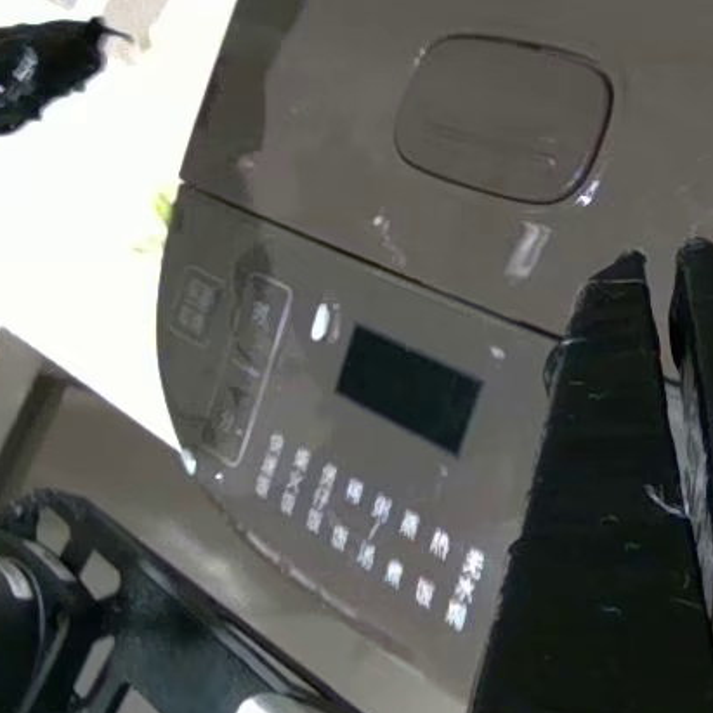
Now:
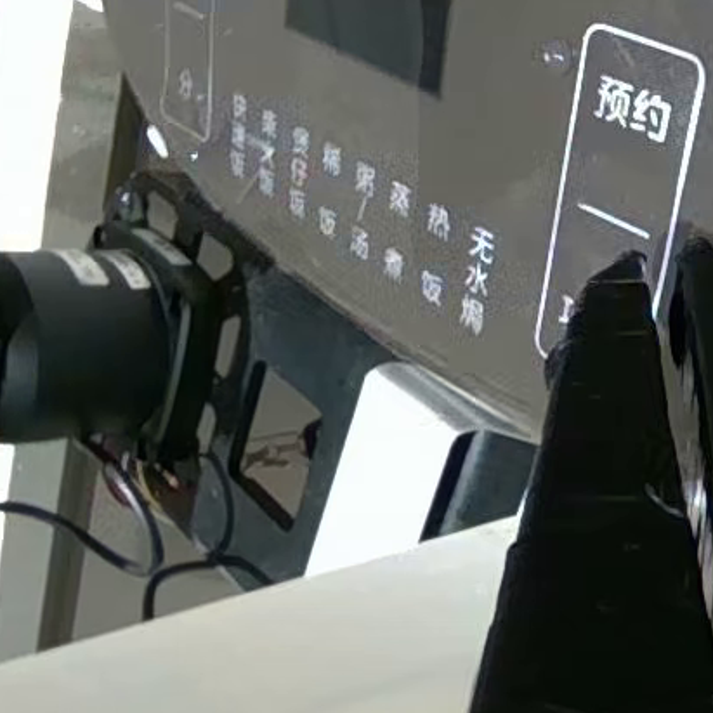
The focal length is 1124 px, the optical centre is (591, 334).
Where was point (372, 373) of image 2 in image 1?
[246, 703]
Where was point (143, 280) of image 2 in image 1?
[26, 589]
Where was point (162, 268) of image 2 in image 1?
[46, 580]
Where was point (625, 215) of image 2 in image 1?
hidden
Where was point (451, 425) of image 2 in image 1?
out of view
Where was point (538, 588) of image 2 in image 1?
on the gripper
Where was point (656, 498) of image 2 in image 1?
on the gripper
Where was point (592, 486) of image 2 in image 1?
on the gripper
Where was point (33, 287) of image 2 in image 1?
out of view
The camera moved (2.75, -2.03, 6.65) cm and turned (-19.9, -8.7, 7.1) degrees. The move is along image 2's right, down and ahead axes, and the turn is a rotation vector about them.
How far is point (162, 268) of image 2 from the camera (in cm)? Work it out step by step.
Same point in image 1: (46, 580)
Lens distortion: small
With the camera's turn undone = (46, 580) rotated by (19.9, 8.7, -7.1) degrees = (262, 233)
Disparity in x = 262 - 162 = 100 px
Pixels from centre = 262 - 591 = -329 px
Depth = (focal length × move right - pixels from centre × move ahead) / disparity = (1124 × 2.75 - (-329) × 6.65) / 100 = (3091 - (-2187.85)) / 100 = 5278.85 / 100 = 52.8 cm
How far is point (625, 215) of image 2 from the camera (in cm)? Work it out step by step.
Same point in image 1: hidden, so can't triangulate
Depth ≈ 14.1 cm
